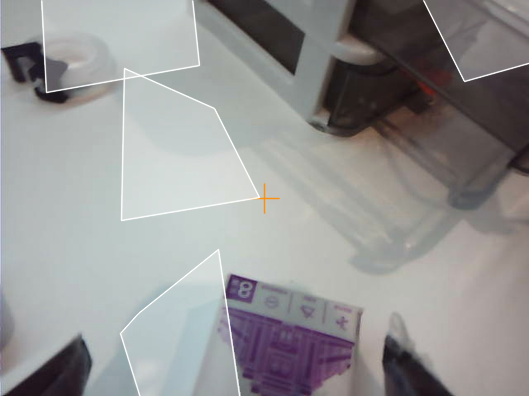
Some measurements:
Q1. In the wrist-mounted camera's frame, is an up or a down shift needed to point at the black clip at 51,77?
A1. up

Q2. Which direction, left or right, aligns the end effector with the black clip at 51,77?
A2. left

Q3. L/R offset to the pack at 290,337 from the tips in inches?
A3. 0.6 to the right

